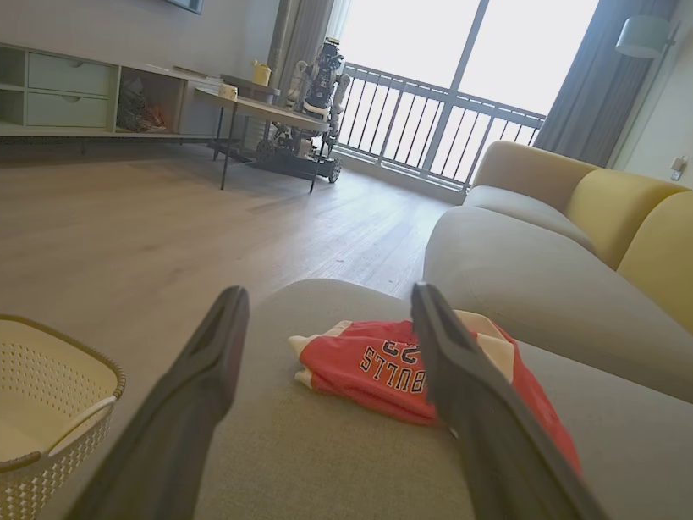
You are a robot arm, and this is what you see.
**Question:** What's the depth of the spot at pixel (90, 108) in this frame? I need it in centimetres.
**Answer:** 187.2 cm.

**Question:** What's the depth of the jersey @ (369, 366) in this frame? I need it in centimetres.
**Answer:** 36.8 cm.

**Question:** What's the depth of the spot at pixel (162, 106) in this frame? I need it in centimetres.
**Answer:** 240.8 cm.

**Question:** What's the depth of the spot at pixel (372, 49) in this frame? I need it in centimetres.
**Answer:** 406.4 cm.

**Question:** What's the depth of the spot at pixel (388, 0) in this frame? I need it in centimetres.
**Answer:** 390.5 cm.

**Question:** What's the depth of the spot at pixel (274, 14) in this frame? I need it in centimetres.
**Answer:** 353.2 cm.

